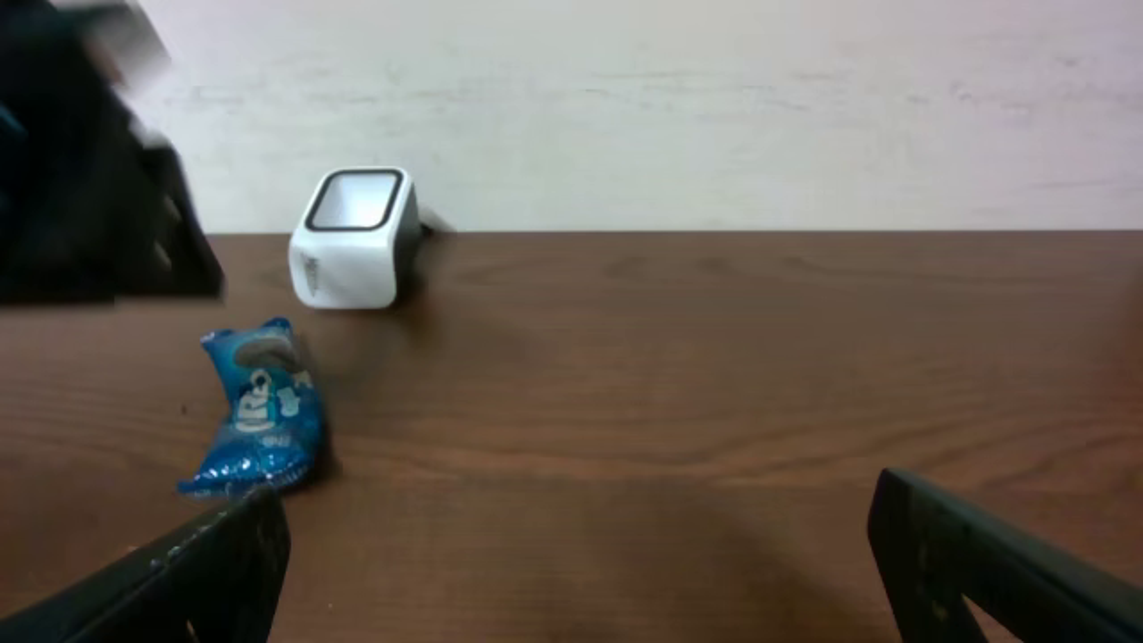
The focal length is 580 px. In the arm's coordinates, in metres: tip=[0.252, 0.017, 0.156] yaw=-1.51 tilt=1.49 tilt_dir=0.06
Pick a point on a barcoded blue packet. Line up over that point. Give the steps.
Barcoded blue packet: pixel (268, 440)
Spot straight below the gripper: below the picture
Error right in the picture ~ -0.170 m
Error up in the picture ~ 0.178 m
Picture right, in the arm's axes = (cos(yaw), sin(yaw)) = (cos(-1.51), sin(-1.51)) = (0.061, -0.998)
Picture up, in the arm's axes = (-sin(yaw), cos(yaw)) = (0.998, 0.061)
Move = error right * picture right + error up * picture up = -0.170 * (0.061, -0.998) + 0.178 * (0.998, 0.061) = (0.167, 0.181) m
Goal = tip + move = (0.252, 0.017) + (0.167, 0.181) = (0.419, 0.198) m
Length of the move = sqrt(0.167**2 + 0.181**2) = 0.246 m
Already lined up (within 0.02 m)? 0.246 >= 0.02, so no
